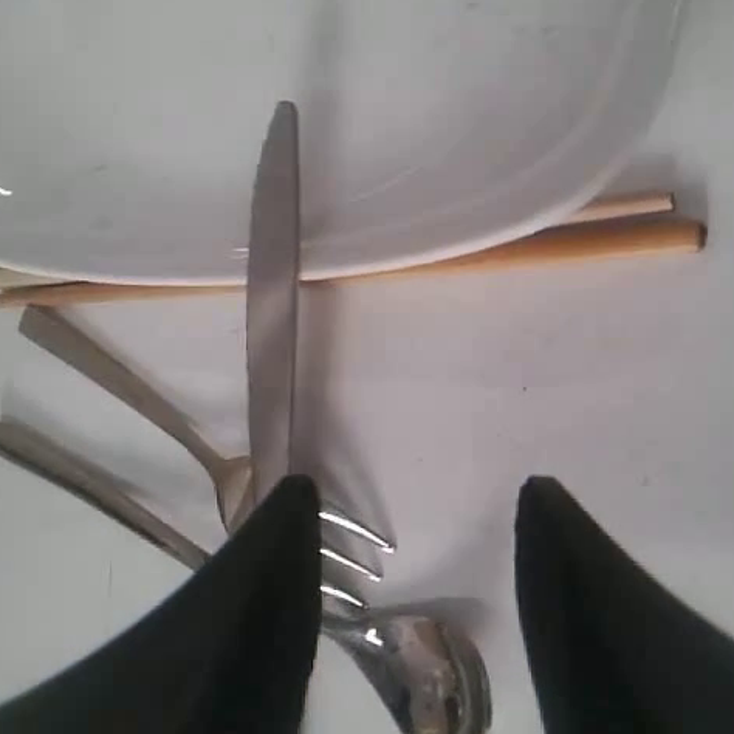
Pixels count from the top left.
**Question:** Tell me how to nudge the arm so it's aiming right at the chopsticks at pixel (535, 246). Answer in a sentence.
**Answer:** The in-plane displacement between the gripper axis and the chopsticks at pixel (535, 246) amounts to 0.028m to the right and 0.027m up.

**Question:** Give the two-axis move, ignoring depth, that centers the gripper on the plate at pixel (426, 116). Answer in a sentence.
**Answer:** To line the gripper up with the plate at pixel (426, 116), it should move 0.003m to the right and 0.054m up.

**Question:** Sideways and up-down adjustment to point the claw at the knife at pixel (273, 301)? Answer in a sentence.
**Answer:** Lining up the fingers on the knife at pixel (273, 301) means moving them 0.037m to the left and 0.008m up.

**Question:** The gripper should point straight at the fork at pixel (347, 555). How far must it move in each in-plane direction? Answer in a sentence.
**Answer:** In the wrist camera view, aligning the jaws with the fork at pixel (347, 555) takes a move of 0.017m to the left and 0.051m down.

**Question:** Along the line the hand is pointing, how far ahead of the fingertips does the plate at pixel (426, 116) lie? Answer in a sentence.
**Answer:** The remaining forward travel before the fingers are even with the plate at pixel (426, 116) is 0.101m.

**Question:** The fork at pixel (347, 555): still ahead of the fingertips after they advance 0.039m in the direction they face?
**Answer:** yes

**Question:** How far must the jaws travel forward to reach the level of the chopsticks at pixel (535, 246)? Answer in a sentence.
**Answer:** Moving straight along its axis, the tool tip reaches the level of the chopsticks at pixel (535, 246) after 0.074m.

